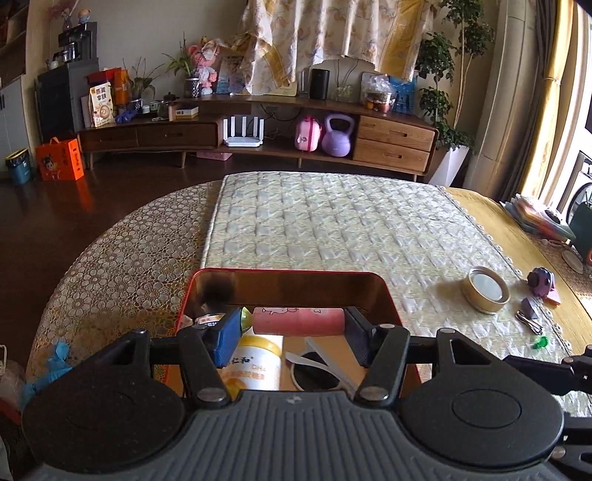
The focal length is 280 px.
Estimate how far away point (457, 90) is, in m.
1.363
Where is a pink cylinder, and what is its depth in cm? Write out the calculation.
Location: (284, 321)
Edges: (252, 321), (344, 322)
Apparent span = √((344 - 252)² + (322 - 321)²) = 92 px
Real span ≈ 4.7 cm
Depth = focal length · real span / apparent span = 280 · 4.7 / 92 = 14.3 cm
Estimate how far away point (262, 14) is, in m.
1.196
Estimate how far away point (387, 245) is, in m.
0.405
